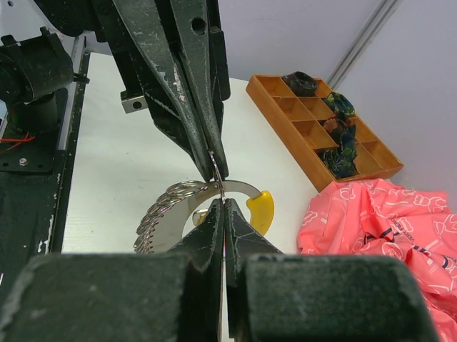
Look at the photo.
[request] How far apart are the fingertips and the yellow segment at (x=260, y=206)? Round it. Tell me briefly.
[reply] The yellow segment at (x=260, y=206) is 4 cm away.
